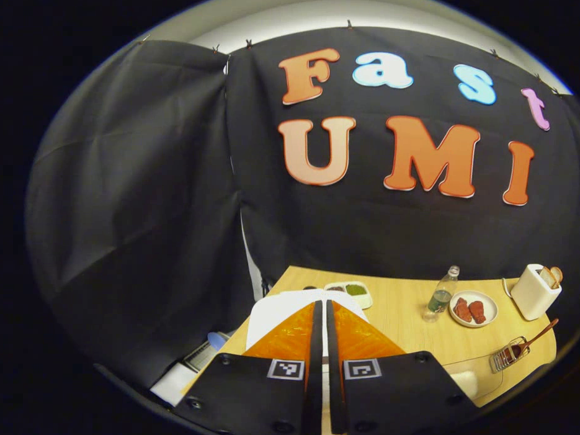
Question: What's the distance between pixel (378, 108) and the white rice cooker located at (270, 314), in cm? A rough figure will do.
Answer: 79 centimetres

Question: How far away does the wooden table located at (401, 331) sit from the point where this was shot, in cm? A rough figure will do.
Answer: 40 centimetres

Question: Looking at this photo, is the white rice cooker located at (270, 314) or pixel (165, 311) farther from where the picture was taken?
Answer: pixel (165, 311)

